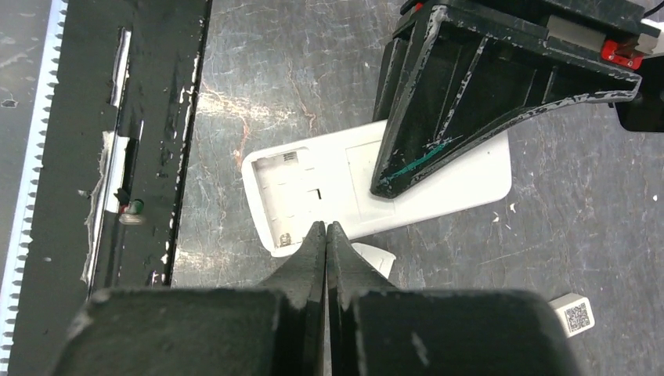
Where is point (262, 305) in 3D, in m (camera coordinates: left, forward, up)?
(0.007, 0.033, -0.011)

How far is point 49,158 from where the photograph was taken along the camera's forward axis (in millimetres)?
293

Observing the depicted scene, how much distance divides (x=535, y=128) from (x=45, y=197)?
0.501m

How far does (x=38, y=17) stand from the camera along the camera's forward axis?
0.294 metres

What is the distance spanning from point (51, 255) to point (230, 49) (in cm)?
24.4

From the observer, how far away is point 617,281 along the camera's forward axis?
0.406m

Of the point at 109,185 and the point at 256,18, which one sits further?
the point at 256,18

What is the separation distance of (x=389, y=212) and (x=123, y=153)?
261 mm

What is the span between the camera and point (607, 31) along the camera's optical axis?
13.9 cm

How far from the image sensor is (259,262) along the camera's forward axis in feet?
1.075

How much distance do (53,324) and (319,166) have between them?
29.7 cm

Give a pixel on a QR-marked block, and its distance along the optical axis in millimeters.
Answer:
(572, 313), 369 millimeters

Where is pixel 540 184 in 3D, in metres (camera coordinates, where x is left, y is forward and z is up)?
(-0.243, 0.389, 0.005)

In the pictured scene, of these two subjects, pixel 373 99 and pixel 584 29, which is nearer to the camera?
pixel 584 29

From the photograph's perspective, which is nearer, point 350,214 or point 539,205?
point 350,214

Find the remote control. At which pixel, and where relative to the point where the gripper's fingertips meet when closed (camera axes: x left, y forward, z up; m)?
[313, 185], offset (0.006, 0.013, 0.019)

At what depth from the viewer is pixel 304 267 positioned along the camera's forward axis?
0.092m

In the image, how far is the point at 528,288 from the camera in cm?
38.3

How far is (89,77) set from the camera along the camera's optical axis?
299mm
